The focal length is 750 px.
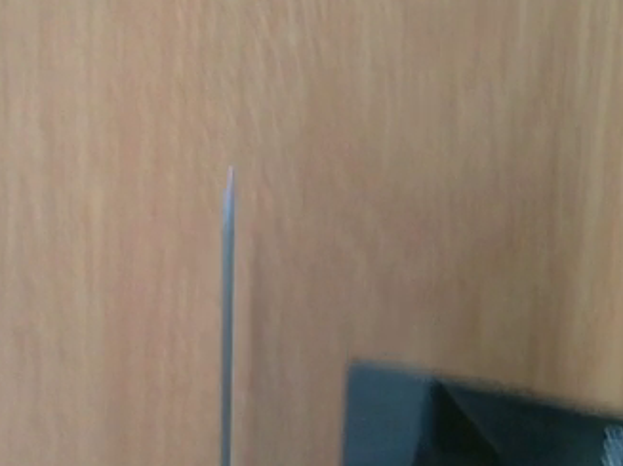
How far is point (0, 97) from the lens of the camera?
0.736ft

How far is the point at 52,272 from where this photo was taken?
20.6cm

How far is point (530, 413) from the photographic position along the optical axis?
12.0 cm

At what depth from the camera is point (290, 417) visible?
0.151 meters

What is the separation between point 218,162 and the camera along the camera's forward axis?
0.165 m

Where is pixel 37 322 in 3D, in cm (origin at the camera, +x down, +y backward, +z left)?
(2.6, -21.1, 8.1)

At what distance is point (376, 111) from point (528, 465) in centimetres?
6.6

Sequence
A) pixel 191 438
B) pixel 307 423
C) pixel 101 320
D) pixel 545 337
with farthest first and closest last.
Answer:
1. pixel 101 320
2. pixel 191 438
3. pixel 307 423
4. pixel 545 337

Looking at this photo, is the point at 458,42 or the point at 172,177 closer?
the point at 458,42

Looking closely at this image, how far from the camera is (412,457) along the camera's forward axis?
0.133 metres

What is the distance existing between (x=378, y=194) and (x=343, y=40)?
30 mm

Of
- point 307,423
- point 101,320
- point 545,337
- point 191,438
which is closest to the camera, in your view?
point 545,337

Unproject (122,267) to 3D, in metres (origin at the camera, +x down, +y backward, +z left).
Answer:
(0.009, -0.186, 0.048)

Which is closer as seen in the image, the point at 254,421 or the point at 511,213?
the point at 511,213

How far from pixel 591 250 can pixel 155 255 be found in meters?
0.100

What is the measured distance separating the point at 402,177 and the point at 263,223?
0.034m

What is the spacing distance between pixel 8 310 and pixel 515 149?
164 mm

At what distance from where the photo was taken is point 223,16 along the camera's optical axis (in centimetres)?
16.4

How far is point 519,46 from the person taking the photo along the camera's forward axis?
0.406ft

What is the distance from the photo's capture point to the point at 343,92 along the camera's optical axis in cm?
14.4

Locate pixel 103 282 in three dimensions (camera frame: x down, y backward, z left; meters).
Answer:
(0.013, -0.191, 0.054)

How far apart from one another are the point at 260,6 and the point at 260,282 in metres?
0.057

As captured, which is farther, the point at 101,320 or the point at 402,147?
the point at 101,320
